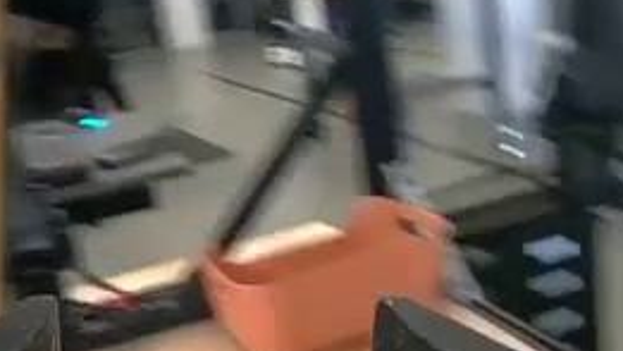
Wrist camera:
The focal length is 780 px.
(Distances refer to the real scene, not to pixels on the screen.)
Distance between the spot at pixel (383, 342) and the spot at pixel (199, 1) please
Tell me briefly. About 5.09 metres.
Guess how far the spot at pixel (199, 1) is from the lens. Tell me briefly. Maybe 5.01 metres.
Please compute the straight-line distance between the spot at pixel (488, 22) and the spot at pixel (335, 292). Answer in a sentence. They're about 3.83 metres apart.
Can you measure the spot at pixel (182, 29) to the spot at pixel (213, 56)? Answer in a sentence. The distance is about 0.27 metres.
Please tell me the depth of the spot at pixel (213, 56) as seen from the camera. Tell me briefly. 4.96 metres or so.
